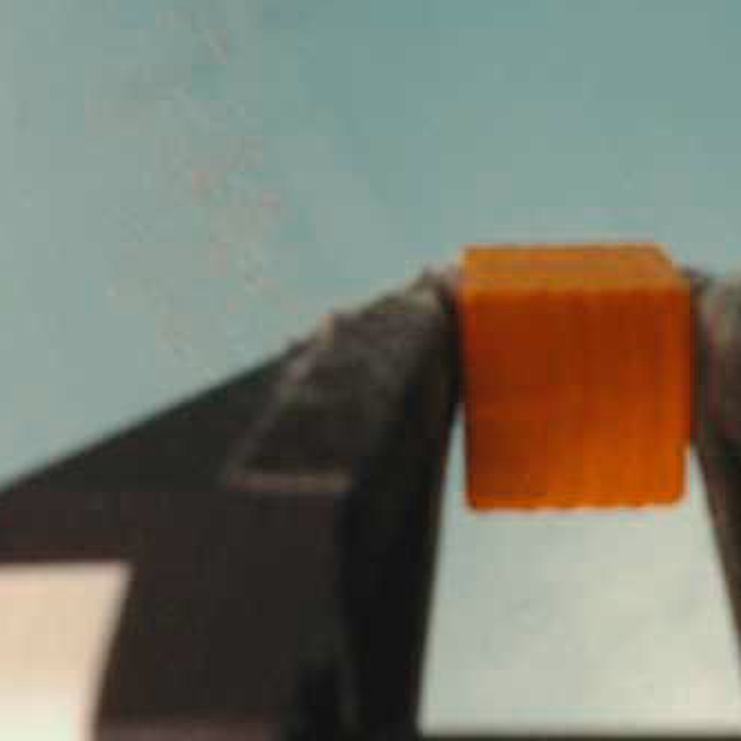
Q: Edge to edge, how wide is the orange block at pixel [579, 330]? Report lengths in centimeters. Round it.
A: About 2 cm.
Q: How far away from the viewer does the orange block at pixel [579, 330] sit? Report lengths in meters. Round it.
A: About 0.14 m.
